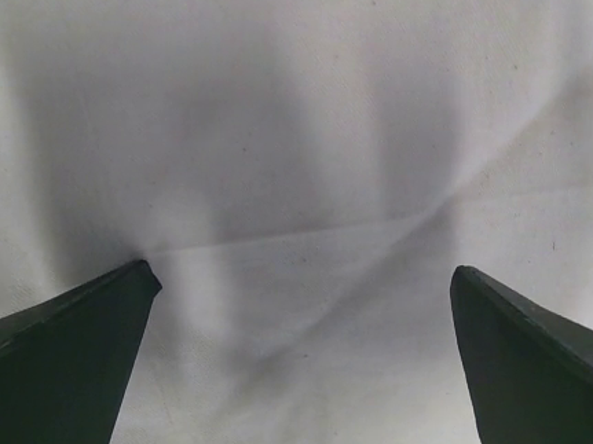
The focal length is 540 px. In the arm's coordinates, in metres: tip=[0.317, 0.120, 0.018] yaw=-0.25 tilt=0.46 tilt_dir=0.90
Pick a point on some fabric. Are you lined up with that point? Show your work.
Fabric: pixel (311, 94)
Going straight down, the gripper lands at: (289, 254)
Error right in the image ≈ 0.006 m
Error up in the image ≈ 0.047 m
Image right, in the arm's axes = (cos(yaw), sin(yaw)) = (cos(-0.25), sin(-0.25)) = (0.969, -0.247)
Image up, in the arm's axes = (-sin(yaw), cos(yaw)) = (0.247, 0.969)
Move = error right × image right + error up × image up = 0.006 × (0.969, -0.247) + 0.047 × (0.247, 0.969) = (0.017, 0.044) m
Target = tip + move = (0.317, 0.120) + (0.017, 0.044) = (0.334, 0.164) m
Length of the move = √(0.017² + 0.044²) = 0.047 m
Lined up (within 0.02 m)? 0.047 ≥ 0.02, so no
